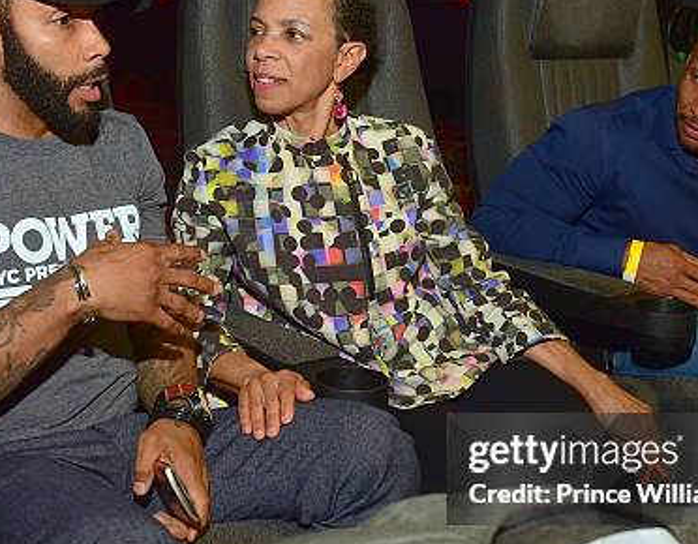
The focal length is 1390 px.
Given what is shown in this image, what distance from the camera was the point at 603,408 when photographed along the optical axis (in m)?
2.17

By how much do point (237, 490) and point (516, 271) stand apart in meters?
0.84

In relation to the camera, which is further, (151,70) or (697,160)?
(151,70)

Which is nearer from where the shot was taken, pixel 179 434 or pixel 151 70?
pixel 179 434

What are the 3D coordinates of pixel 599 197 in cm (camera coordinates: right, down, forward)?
(46, -14, 259)

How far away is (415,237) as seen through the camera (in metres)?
2.24

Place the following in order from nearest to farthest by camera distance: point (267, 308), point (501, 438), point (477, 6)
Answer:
point (501, 438) < point (267, 308) < point (477, 6)

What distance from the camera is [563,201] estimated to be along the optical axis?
256 cm

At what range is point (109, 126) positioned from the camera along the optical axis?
1.99 m

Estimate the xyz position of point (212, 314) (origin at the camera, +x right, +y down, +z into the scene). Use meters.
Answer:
(-0.20, 0.06, 2.08)

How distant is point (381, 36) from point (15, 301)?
102 centimetres

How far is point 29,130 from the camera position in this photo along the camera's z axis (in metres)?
1.85

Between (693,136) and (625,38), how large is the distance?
45 centimetres

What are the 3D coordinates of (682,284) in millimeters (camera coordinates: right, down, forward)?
(569, 21, 2384)

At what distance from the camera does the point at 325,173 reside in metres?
2.18

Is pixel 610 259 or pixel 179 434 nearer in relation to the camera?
pixel 179 434

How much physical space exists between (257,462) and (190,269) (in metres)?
0.27

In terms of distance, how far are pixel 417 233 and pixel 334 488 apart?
59cm

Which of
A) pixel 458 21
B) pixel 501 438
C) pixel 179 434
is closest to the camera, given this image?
pixel 501 438

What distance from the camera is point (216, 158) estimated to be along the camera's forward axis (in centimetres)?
214

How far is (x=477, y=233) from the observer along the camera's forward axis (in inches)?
92.1

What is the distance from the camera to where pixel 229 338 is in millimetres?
2058

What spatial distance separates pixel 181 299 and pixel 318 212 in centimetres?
43
